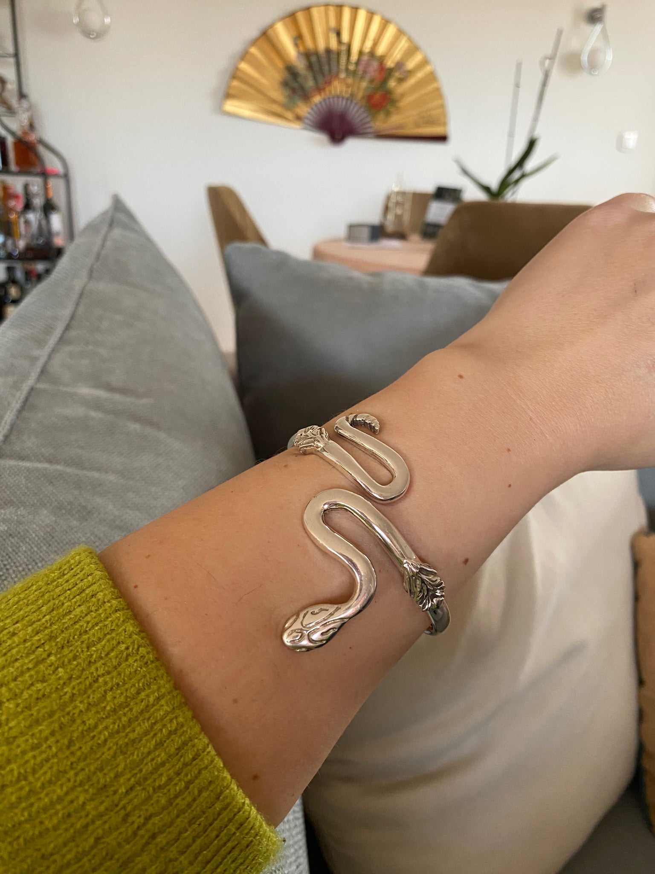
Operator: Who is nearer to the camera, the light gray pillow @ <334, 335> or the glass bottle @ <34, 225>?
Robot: Between the light gray pillow @ <334, 335> and the glass bottle @ <34, 225>, the one closer to the camera is the light gray pillow.
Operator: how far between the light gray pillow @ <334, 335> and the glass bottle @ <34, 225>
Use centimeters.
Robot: The distance from the light gray pillow @ <334, 335> to the glass bottle @ <34, 225> is 208.0 cm.
